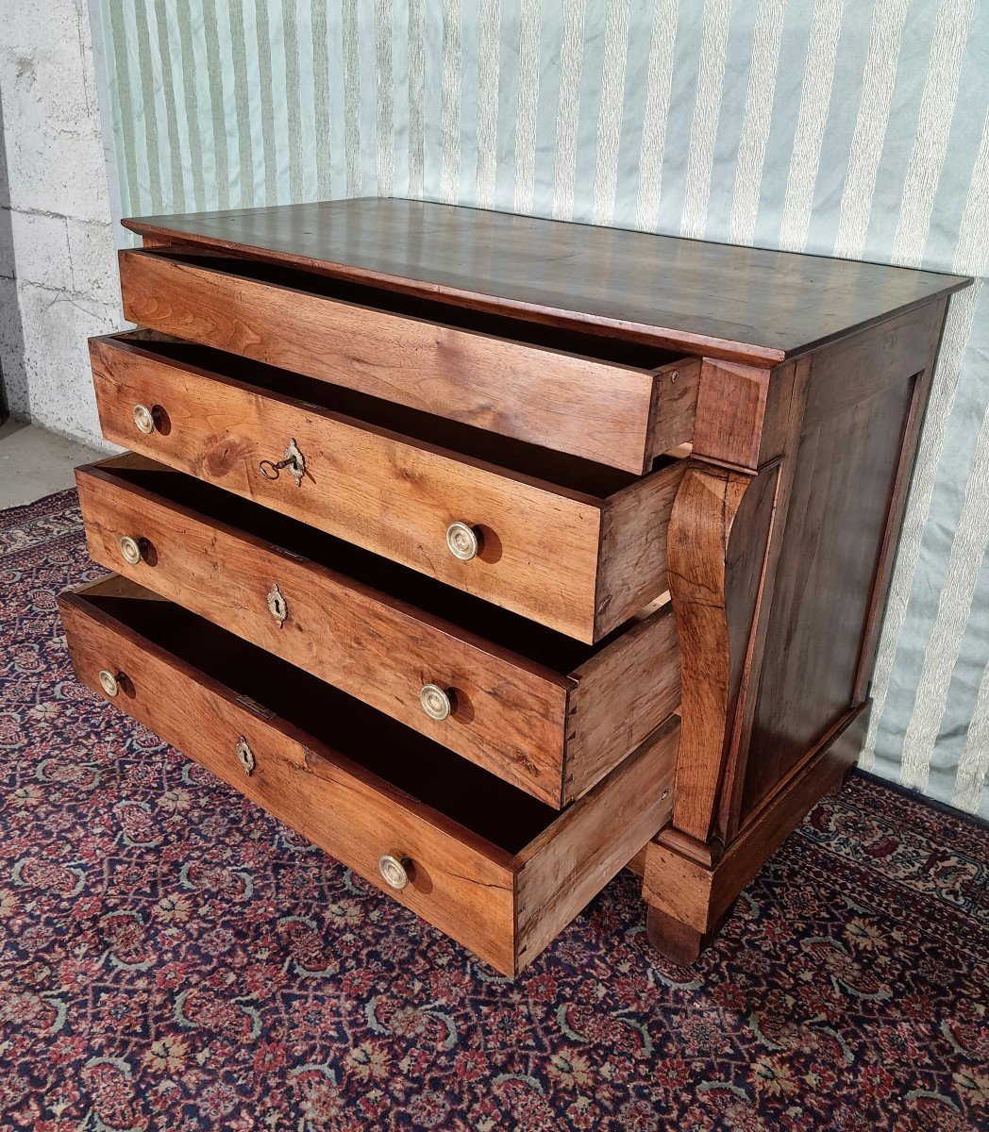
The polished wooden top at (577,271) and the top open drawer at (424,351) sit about 0.3 m from each other.
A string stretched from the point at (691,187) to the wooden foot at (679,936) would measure 1.3 m.
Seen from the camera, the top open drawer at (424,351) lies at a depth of 2.2 m.
